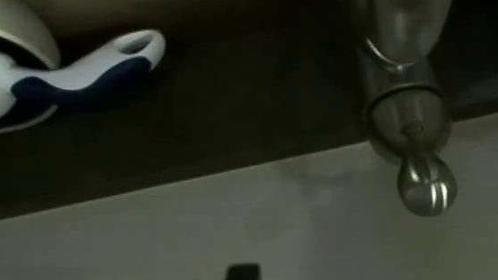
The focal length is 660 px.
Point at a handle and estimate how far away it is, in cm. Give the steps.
Pixel: (117, 66)
Endpoints: (15, 97), (164, 51)
Size in the image = sqrt((164 - 15)**2 + (97 - 51)**2) = 156 px
Real size ~ 10.6 cm
Depth = focal length * real size / size in the image = 660 * 10.6 / 156 = 44.8 cm
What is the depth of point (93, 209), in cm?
50.8
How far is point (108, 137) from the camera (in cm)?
50.9
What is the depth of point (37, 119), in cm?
50.3
